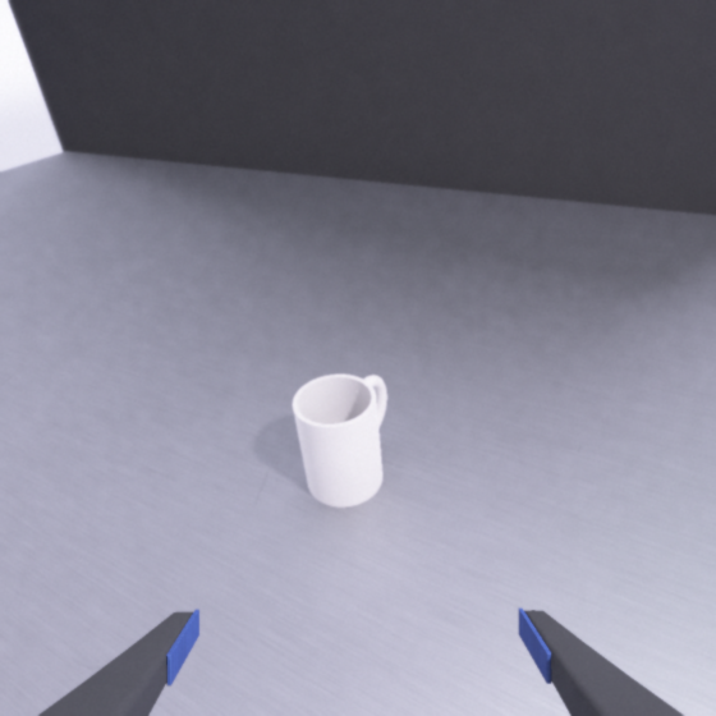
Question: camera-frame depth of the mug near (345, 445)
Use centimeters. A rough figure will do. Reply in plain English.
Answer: I'd say 43 cm.

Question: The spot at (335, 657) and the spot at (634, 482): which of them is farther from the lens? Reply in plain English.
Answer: The spot at (634, 482) is more distant.

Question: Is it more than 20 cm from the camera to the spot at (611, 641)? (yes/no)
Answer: yes

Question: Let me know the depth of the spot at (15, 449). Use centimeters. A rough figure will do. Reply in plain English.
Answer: Maybe 57 cm.

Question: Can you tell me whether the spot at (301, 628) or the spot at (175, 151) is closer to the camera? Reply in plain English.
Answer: The closer one is the spot at (301, 628).

